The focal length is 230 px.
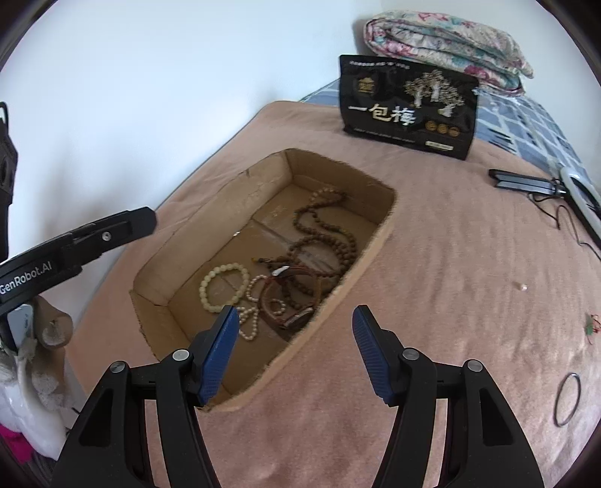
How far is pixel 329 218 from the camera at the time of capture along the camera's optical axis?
0.270 metres

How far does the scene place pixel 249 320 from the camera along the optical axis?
0.219m

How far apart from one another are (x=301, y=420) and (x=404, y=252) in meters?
0.198

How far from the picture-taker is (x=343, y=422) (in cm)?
15.4

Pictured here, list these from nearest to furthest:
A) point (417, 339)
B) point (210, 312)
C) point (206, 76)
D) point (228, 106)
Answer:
1. point (417, 339)
2. point (210, 312)
3. point (206, 76)
4. point (228, 106)

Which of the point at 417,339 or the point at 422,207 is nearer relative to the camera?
the point at 417,339

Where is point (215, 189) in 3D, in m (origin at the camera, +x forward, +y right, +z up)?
(0.361, -0.135, 0.102)

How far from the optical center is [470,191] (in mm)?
259

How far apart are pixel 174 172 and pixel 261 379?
0.411m

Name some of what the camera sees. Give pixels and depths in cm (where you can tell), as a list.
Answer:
- black ring (568, 399)
- folded floral quilt (446, 45)
- small pearl strand (249, 319)
- black snack bag (407, 105): 28.5 cm
- cream bead bracelet (222, 285)
- green-red trinket (590, 326)

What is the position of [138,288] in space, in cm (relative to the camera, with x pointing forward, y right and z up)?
(21.0, -17.4, -4.2)

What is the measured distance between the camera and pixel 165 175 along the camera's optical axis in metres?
0.379

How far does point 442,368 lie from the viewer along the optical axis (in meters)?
0.065

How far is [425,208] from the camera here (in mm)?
260

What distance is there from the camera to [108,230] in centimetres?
9.9

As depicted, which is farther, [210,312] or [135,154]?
[135,154]

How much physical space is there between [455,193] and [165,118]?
19.53 inches

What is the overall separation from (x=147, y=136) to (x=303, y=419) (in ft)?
1.539
